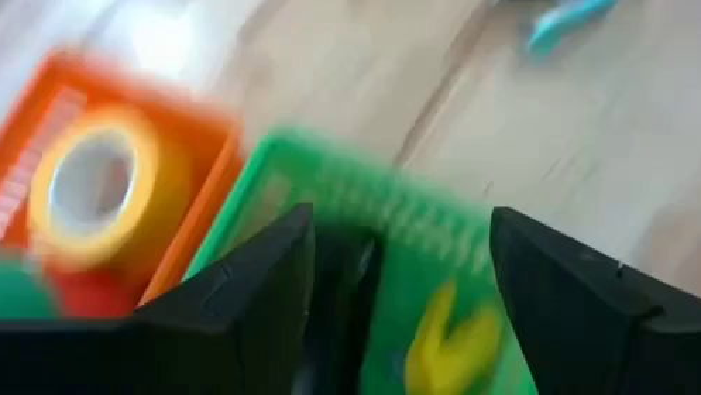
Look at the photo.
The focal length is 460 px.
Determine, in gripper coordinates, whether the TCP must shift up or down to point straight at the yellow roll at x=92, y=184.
down

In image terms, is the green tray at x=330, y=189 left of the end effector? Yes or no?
yes

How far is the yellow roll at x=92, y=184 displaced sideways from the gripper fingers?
0.134 meters to the left

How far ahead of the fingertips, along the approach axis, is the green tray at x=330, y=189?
0.075 meters

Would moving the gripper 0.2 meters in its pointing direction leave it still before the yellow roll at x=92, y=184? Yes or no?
no

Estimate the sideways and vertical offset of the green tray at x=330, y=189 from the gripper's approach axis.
0.023 meters to the left, 0.025 meters down

